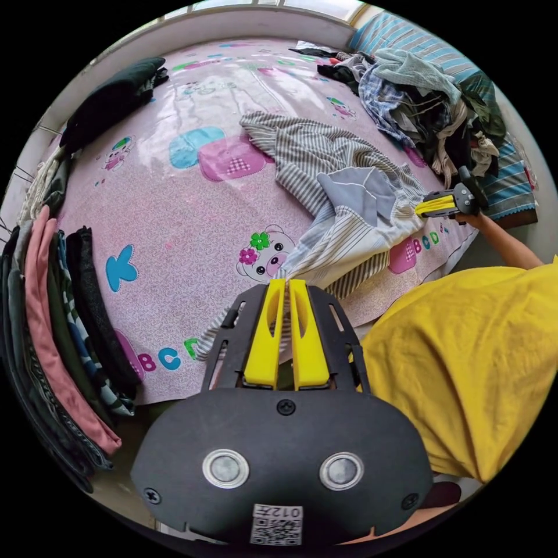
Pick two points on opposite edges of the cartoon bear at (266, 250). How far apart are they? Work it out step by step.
Actual span ≈ 12.6 cm
Edges: (247, 276), (282, 230)
Span in the image = √((282 − 247)² + (276 − 230)²) = 58 px
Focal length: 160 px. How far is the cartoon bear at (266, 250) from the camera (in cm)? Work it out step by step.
Distance = focal length × actual span / span in the image = 160 × 12.6 / 58 = 34.8 cm
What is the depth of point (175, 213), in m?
0.305
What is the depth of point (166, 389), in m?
0.285
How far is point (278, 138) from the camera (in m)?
0.328
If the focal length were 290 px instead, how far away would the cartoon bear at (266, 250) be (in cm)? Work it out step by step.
Distance = focal length × actual span / span in the image = 290 × 12.6 / 58 = 63.0 cm
